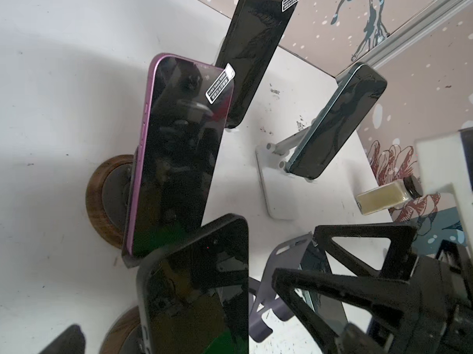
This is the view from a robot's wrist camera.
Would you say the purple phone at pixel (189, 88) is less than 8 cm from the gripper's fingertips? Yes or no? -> No
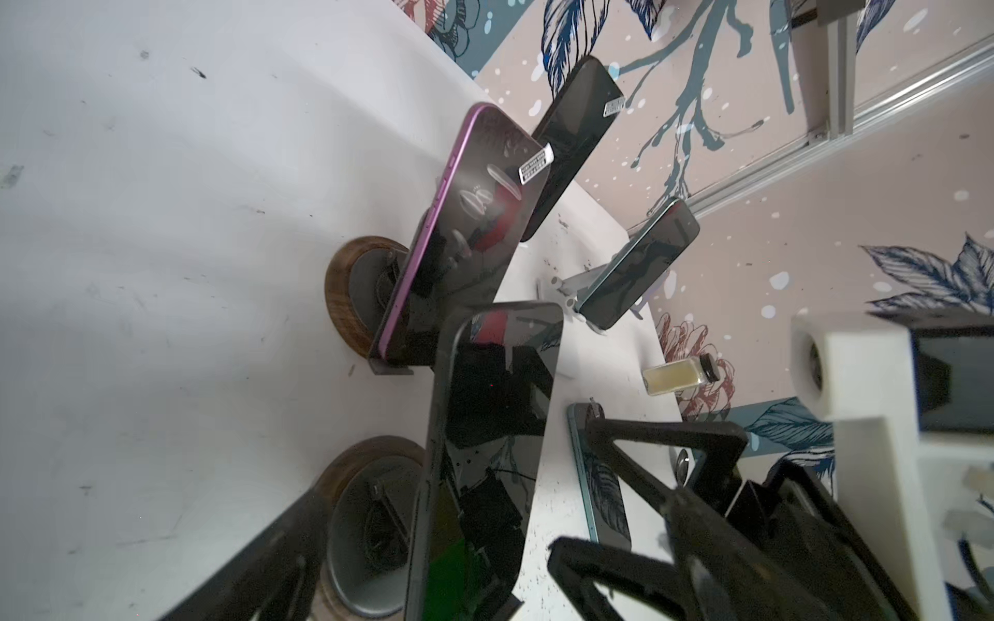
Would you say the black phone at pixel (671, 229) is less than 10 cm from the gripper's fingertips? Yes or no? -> No
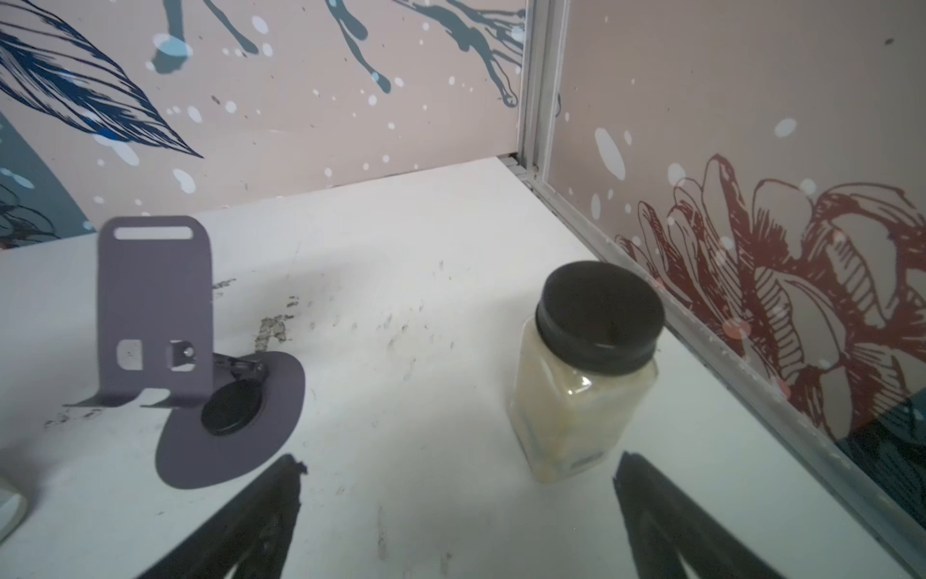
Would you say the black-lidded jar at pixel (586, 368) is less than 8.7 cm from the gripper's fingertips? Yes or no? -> Yes
